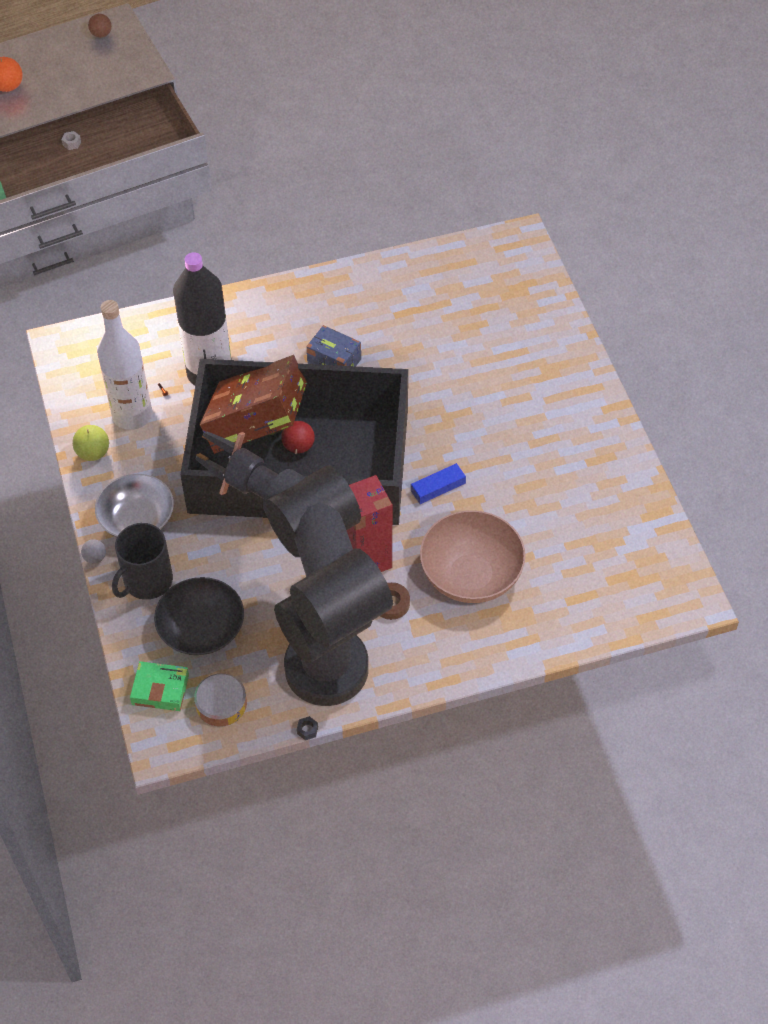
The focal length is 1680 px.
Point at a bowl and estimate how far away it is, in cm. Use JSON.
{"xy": [199, 616], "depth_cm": 288.1}
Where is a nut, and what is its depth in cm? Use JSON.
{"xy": [309, 733], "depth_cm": 274.0}
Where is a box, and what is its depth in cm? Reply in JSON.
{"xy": [255, 402], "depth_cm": 288.1}
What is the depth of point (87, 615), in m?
3.734
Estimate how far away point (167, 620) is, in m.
2.866
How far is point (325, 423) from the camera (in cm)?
311.5
